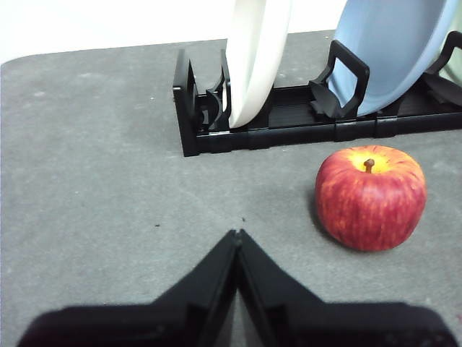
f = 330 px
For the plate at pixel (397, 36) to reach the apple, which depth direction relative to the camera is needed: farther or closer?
Closer.

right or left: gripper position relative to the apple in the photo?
Left.

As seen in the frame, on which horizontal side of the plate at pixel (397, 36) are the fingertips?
Left.

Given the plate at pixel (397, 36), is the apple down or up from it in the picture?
Down.

